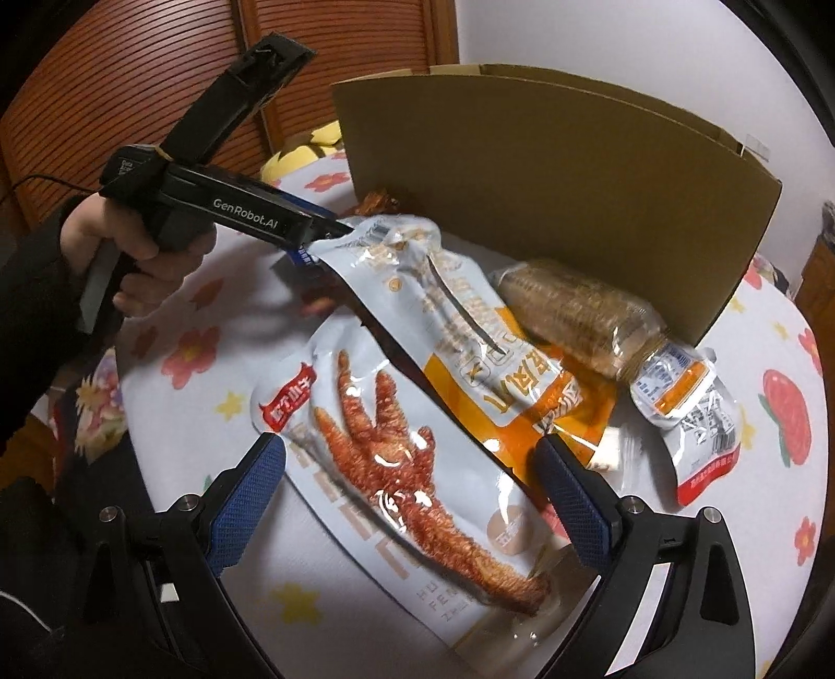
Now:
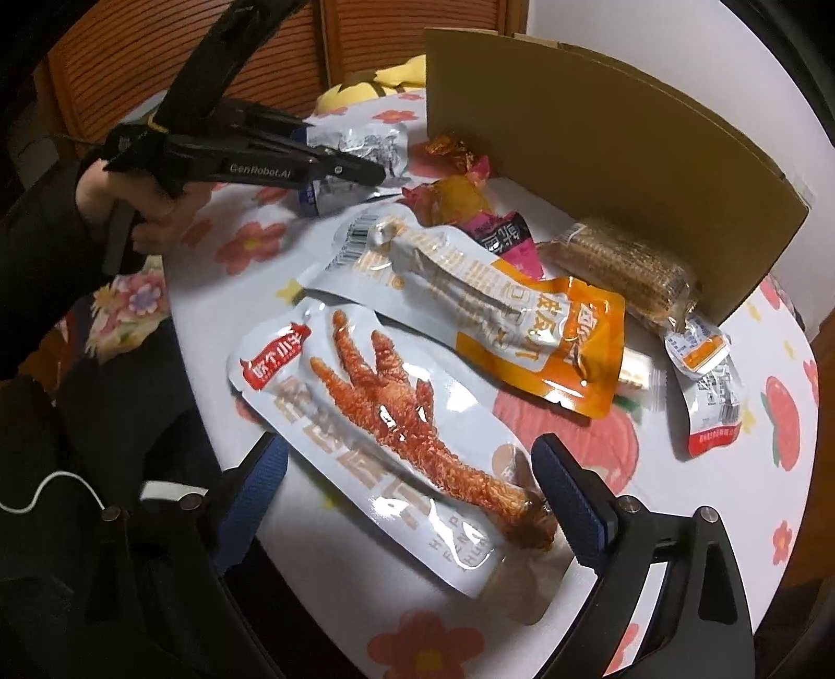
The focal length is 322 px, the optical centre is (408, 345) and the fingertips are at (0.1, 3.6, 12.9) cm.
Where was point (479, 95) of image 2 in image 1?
[397, 145]
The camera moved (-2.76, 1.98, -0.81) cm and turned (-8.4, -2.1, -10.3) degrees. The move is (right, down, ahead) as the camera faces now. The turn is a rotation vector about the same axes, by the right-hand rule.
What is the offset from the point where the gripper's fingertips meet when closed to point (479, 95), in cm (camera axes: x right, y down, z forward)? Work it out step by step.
Match in image 1: (397, 145)
Lens distortion: too large to triangulate
Depth by eye ~ 18.9 cm
Right of the camera ~ 5.5 cm
Down from the camera ~ -19.3 cm
From the fingertips = (right, down, depth) - fingertips = (5.5, -19.3, 18.9) - (0.1, 3.6, 12.9) = (5.4, -22.9, 6.0) cm
Between the fingers? no
